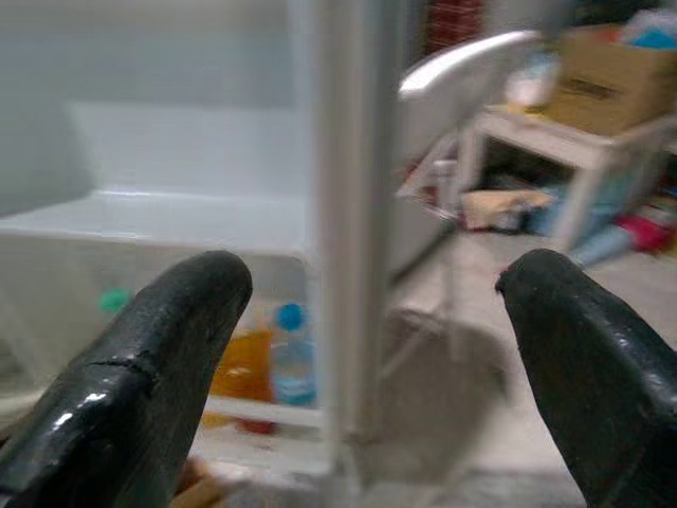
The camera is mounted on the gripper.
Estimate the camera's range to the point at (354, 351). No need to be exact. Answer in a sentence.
From the lens, the point at (354, 351) is about 44 cm away.

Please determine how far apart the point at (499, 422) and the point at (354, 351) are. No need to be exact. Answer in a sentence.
The point at (499, 422) and the point at (354, 351) sit about 59 cm from each other.

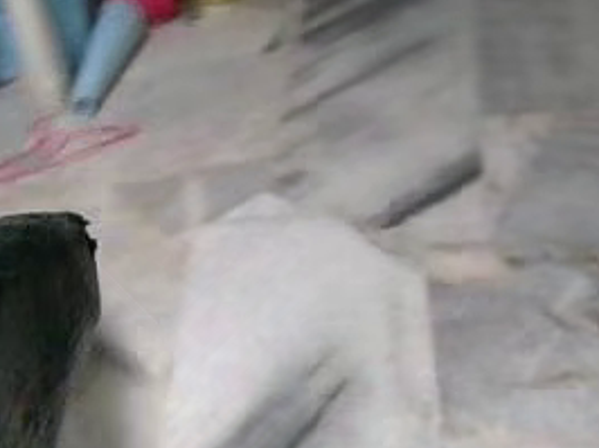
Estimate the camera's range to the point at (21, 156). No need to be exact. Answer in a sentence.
From the lens, the point at (21, 156) is about 142 cm away.

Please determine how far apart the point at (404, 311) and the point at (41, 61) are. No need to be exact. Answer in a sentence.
The point at (404, 311) and the point at (41, 61) sit about 71 cm from each other.

